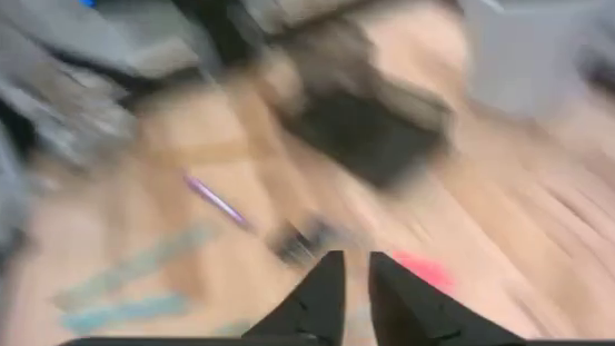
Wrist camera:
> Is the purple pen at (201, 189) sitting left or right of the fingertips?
Left.
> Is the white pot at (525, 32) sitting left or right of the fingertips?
Right.
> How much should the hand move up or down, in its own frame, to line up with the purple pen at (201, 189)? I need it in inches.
Down by 3.4in.
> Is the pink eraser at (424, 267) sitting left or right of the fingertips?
Right.
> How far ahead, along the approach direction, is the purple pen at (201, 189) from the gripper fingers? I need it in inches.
12.8in.
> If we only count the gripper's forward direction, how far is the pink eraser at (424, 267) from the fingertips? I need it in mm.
184mm.
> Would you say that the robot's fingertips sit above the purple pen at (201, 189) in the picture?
No.
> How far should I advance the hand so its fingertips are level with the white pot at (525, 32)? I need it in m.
0.270m.
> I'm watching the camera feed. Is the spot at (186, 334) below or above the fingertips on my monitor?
Below.
